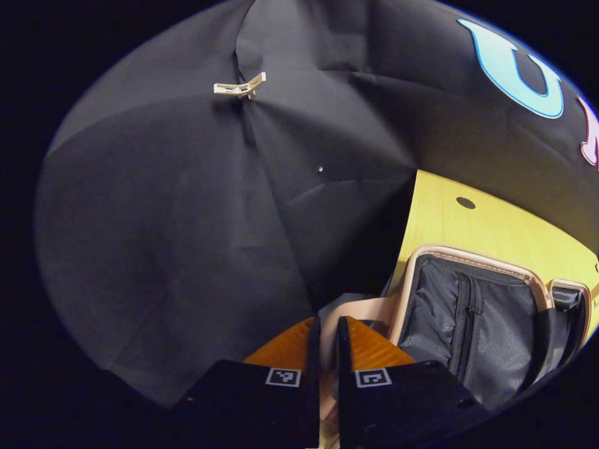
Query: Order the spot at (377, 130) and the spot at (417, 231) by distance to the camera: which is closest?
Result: spot at (417, 231)
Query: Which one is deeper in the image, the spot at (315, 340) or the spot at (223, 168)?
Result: spot at (223, 168)
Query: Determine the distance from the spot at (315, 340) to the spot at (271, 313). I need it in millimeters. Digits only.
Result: 443
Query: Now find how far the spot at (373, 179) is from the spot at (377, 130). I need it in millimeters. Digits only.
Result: 168
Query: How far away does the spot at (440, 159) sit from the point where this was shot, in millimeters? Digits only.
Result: 441
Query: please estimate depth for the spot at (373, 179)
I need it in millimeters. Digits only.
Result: 545
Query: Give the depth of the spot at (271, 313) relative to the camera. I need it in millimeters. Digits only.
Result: 486
